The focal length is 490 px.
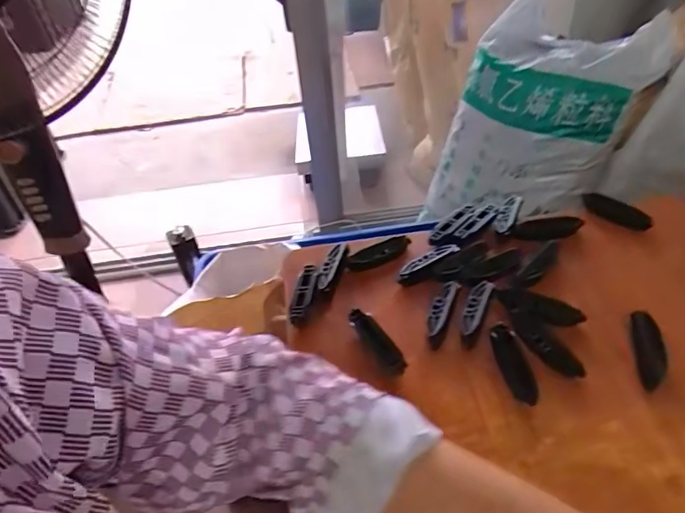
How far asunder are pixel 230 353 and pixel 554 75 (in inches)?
34.92

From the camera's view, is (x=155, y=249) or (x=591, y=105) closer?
(x=591, y=105)

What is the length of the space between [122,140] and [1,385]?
80.25 inches

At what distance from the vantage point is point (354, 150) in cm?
179.4

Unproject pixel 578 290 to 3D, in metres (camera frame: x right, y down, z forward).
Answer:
(0.232, 0.034, 0.479)

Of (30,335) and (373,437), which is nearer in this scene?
(30,335)

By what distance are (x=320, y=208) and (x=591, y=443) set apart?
1332 mm

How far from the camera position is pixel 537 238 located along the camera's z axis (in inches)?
21.60

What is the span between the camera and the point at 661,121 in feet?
2.968

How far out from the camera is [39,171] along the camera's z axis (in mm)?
691

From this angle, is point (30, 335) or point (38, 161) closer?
point (30, 335)

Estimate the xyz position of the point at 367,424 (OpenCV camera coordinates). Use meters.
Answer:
(0.014, 0.095, 0.273)

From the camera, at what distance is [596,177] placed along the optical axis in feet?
3.354

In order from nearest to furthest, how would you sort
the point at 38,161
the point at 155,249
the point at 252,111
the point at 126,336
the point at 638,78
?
1. the point at 126,336
2. the point at 38,161
3. the point at 638,78
4. the point at 155,249
5. the point at 252,111

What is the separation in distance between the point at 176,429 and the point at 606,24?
1.447 meters

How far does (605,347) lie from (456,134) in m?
0.757

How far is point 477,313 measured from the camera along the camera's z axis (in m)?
0.461

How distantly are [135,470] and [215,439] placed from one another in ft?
0.139

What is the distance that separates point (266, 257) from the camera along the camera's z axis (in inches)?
36.79

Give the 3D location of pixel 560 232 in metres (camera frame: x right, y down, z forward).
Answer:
(0.244, -0.027, 0.546)

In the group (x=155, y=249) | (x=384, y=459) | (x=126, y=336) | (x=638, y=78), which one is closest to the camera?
(x=126, y=336)

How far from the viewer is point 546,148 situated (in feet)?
3.242

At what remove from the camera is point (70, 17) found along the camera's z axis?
2.813ft
